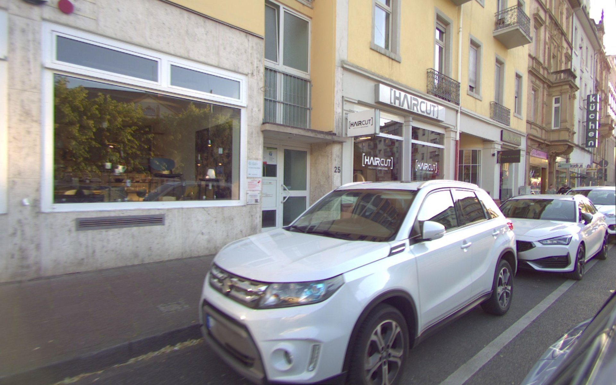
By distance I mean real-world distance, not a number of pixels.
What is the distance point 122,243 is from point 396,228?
4346 mm

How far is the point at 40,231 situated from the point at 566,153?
31342mm

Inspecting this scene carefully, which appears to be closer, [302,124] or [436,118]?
[302,124]

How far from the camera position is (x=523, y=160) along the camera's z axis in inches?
718

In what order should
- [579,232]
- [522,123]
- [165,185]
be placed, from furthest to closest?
1. [522,123]
2. [165,185]
3. [579,232]

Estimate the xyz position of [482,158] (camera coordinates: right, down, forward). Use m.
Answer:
(9.01, -1.49, 16.06)

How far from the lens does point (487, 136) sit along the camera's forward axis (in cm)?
1490

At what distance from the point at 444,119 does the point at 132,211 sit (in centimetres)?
1098

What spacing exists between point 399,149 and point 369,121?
329 cm

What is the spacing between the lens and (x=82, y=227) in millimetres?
4761

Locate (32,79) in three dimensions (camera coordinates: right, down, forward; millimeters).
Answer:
(-3725, -1440, 4367)

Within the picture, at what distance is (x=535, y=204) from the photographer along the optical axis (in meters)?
7.54

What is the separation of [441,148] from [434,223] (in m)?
10.2

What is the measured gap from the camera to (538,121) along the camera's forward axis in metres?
19.4

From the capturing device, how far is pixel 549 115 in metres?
21.6

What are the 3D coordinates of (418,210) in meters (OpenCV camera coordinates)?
(1.03, 0.18, 2.86)

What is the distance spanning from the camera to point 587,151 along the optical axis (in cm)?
3086

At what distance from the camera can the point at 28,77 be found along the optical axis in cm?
435

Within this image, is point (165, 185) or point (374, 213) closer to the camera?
point (374, 213)

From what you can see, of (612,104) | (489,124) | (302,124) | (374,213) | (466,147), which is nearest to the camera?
(374,213)

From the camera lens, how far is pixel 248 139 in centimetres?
657

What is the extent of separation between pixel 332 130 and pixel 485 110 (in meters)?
9.92
